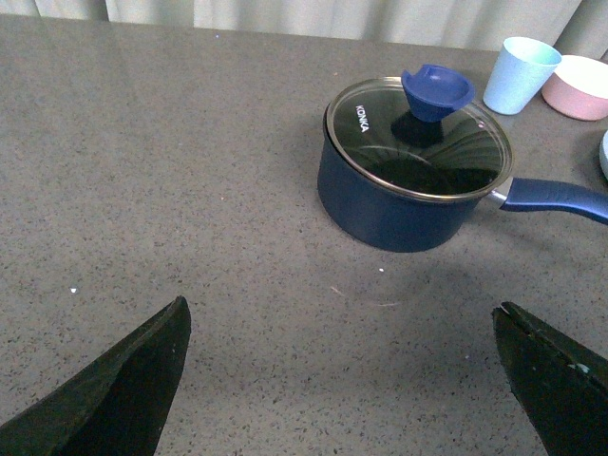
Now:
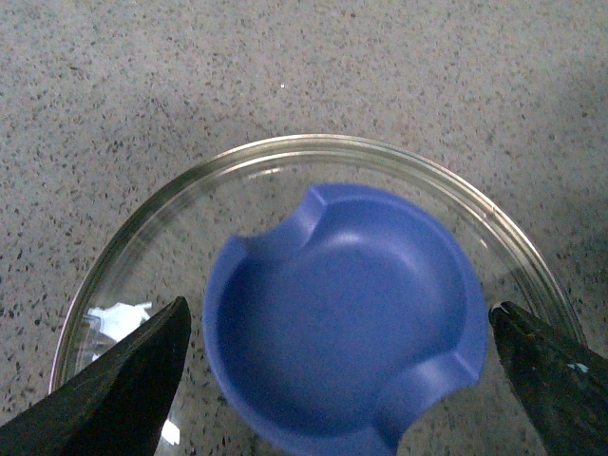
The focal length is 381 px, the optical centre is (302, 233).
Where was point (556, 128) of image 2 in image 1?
[294, 142]
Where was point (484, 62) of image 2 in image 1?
[263, 122]
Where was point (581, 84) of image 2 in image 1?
[304, 124]
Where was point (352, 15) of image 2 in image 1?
[203, 112]
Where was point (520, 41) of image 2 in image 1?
[278, 111]
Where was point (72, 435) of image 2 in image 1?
on the gripper
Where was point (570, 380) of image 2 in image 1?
on the gripper
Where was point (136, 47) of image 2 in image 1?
[105, 141]
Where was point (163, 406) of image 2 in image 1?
on the gripper
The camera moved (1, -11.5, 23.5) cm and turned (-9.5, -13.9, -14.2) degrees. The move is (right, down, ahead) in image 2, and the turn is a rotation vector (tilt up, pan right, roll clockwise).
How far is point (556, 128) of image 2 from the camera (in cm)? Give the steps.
Same point in image 1: (294, 142)
Lens distortion: small
With the camera's turn undone = (294, 142) rotated by (9.5, 13.9, 14.2) degrees = (423, 81)
Shift in x = 423 - 556 = -133 px
Pixels from centre = 423 - 302 = 121 px
Depth = (focal length * move right - pixels from centre * move ahead) / shift = (381 * 1 - 121 * 23.5) / (-133) = (381 - 2843.5) / (-133) = -2462.5 / (-133) = 18.5 cm
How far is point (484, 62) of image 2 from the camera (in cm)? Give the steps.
Same point in image 1: (263, 122)
Lens distortion: small
With the camera's turn undone = (263, 122) rotated by (9.5, 13.9, 14.2) degrees = (395, 53)
Shift in x = 395 - 484 = -89 px
Pixels from centre = 395 - 302 = 93 px
Depth = (focal length * move right - pixels from centre * move ahead) / shift = (381 * 1 - 93 * 23.5) / (-89) = (381 - 2185.5) / (-89) = -1804.5 / (-89) = 20.3 cm
